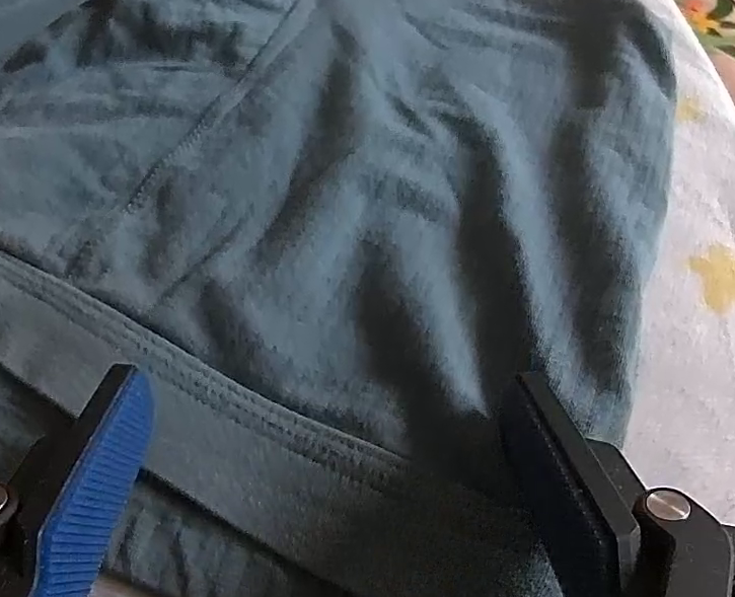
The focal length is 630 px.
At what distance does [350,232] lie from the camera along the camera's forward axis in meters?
0.16

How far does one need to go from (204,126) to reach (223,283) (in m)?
0.07

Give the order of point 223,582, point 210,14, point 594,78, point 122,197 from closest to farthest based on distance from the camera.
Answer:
point 223,582
point 122,197
point 594,78
point 210,14

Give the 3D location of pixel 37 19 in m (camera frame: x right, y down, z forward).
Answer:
(-0.154, -0.126, 0.239)

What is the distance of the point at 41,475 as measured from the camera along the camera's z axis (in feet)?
0.26

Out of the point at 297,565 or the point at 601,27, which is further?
the point at 601,27

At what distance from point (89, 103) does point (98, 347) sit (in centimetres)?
10.9

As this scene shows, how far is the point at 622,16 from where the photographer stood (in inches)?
8.27

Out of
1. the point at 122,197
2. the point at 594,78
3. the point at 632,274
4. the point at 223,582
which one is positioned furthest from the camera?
the point at 594,78

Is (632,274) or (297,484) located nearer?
(297,484)

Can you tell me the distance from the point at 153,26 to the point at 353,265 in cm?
13.9

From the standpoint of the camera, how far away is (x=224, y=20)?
0.22 m

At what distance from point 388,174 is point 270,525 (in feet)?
0.32

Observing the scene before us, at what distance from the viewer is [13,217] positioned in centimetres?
16.1

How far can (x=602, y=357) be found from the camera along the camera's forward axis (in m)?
0.13

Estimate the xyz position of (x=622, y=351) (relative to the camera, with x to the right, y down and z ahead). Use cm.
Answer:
(5.5, 1.2, 12.6)

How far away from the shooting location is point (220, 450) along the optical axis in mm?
121

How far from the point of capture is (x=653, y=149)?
0.570ft

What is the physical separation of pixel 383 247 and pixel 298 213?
25 millimetres

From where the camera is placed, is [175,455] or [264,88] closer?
[175,455]

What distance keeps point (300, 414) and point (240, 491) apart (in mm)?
21

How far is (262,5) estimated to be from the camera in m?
0.23

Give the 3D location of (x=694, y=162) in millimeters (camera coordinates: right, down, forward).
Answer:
(109, -41, 183)
